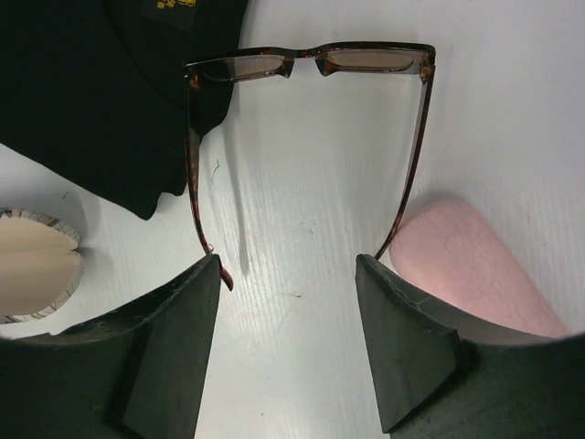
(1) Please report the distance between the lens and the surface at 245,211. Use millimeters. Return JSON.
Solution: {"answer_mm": 262}
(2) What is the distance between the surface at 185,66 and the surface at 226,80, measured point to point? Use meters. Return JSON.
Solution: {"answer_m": 0.04}
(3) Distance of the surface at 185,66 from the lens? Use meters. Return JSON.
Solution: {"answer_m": 0.21}
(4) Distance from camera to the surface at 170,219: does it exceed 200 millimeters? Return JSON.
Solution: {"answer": true}
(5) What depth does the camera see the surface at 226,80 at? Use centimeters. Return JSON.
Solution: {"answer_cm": 24}
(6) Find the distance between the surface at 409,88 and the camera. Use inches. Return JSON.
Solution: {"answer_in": 9}
